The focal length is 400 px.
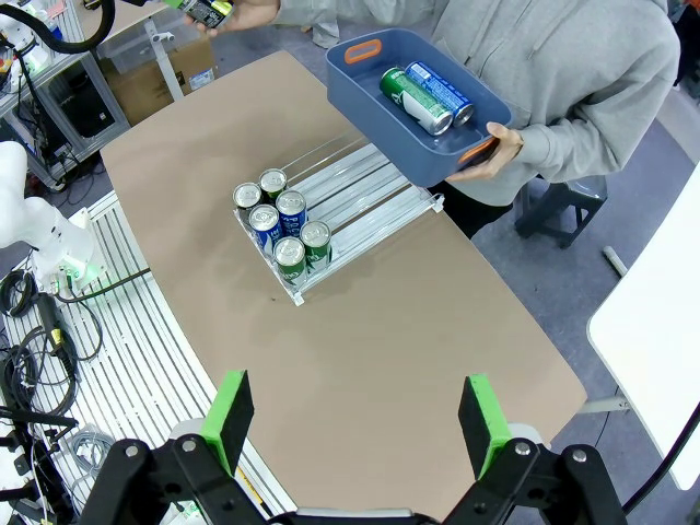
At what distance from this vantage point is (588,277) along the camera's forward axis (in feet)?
5.89

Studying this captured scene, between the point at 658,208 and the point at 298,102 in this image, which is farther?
the point at 658,208

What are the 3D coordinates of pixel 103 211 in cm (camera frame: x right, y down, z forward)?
(-69.9, -17.2, 96.1)

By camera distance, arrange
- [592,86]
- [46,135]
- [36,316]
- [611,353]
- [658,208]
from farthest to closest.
1. [658,208]
2. [46,135]
3. [36,316]
4. [611,353]
5. [592,86]

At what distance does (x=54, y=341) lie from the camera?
781 millimetres

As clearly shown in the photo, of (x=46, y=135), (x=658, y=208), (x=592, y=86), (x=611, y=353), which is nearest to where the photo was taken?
(x=592, y=86)

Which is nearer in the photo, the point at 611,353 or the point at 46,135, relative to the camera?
the point at 611,353

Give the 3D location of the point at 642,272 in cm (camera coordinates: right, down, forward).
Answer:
(76.3, 0.2, 82.3)

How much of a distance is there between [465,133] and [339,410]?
540mm

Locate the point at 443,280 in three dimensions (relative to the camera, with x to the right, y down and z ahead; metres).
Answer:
(0.192, 0.017, 0.785)

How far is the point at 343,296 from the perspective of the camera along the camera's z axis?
76.6 cm

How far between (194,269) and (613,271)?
204.2cm

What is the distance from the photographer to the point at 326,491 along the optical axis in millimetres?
641

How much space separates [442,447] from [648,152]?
107.18 inches

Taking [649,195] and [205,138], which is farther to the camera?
[649,195]

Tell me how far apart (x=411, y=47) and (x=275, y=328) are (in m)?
0.59

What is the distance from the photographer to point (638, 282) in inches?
32.00

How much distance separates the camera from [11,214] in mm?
565

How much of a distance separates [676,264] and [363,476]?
3.283 ft

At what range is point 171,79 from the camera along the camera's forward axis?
1.74 m

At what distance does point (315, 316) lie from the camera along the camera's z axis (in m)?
0.75

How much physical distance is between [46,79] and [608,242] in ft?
9.65

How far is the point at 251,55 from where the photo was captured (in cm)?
215.8
